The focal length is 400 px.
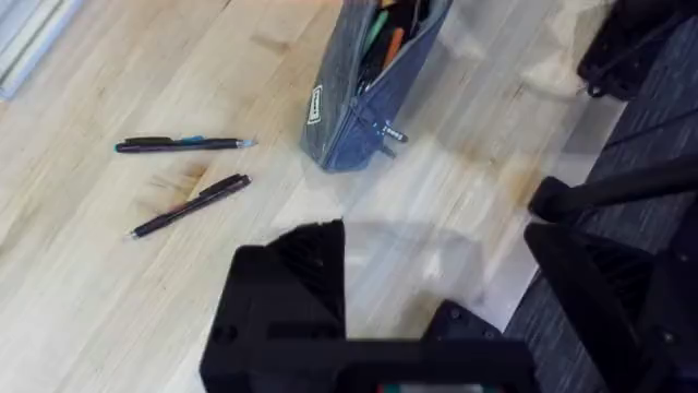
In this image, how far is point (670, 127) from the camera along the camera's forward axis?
1.31 m

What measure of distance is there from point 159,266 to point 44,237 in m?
0.12

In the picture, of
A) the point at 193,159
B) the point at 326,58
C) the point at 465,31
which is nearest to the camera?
the point at 326,58

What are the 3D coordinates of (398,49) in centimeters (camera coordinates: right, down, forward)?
(5.5, -15.8, 41.8)

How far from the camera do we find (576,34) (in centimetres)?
46.4

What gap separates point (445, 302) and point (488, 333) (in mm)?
51

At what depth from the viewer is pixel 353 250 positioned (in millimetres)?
423

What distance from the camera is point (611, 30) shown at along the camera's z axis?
0.46 m

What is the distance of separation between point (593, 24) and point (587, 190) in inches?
9.13

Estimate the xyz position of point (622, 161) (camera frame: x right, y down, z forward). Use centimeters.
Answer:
(89.2, -12.7, 128.2)

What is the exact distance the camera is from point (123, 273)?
411mm

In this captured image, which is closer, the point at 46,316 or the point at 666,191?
the point at 666,191

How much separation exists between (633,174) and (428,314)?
22.4cm

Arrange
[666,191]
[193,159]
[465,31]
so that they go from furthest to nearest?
[465,31] > [193,159] > [666,191]

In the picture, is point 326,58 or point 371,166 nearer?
point 326,58

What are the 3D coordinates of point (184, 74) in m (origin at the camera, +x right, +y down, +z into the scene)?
(-0.179, -0.139, 0.441)

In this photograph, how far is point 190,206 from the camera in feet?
1.37

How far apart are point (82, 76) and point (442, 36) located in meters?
0.41

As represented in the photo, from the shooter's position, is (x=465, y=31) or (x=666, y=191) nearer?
(x=666, y=191)

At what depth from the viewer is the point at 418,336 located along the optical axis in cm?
41.4

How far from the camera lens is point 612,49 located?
449 millimetres

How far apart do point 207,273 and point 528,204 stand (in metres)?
0.35

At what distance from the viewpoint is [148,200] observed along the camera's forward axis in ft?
1.38
